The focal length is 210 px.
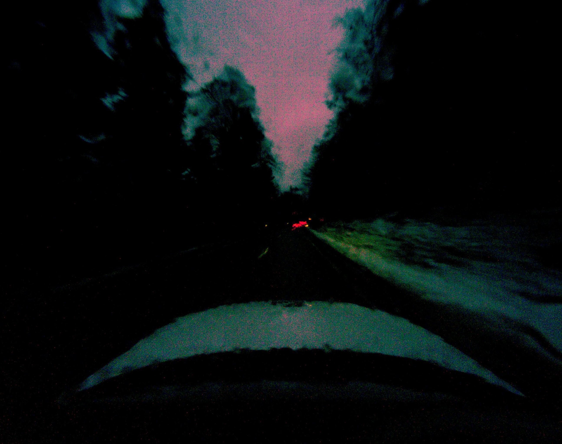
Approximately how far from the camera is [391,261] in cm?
731

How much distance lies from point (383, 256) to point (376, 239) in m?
2.13

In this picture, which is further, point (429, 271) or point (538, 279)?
point (429, 271)

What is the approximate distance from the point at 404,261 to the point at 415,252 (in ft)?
1.61

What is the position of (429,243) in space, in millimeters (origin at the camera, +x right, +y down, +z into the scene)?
(4706, 727, 6843)

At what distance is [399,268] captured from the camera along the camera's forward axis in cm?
622

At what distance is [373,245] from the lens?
32.4 feet

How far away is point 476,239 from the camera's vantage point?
553 centimetres

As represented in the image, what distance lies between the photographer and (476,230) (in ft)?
18.9

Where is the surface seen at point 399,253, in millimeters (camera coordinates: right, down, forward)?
(4174, 1174, 7689)

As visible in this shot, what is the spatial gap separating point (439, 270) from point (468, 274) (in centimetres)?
70

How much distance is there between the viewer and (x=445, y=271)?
514 cm

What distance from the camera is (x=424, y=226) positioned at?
7863 mm

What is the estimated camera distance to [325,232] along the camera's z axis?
21484mm

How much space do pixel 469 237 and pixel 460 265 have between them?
1.16m

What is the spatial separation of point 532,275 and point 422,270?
2041 mm

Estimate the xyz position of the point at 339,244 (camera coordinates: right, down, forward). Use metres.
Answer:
(3.26, 1.42, 12.53)

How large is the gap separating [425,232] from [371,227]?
4.16 m

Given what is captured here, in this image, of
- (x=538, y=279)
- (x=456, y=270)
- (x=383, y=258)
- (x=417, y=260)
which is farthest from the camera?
(x=383, y=258)

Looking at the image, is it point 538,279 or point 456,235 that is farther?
point 456,235

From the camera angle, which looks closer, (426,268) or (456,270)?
(456,270)

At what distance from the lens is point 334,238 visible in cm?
1659

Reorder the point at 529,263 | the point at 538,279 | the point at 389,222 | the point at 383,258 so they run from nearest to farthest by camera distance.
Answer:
1. the point at 538,279
2. the point at 529,263
3. the point at 383,258
4. the point at 389,222
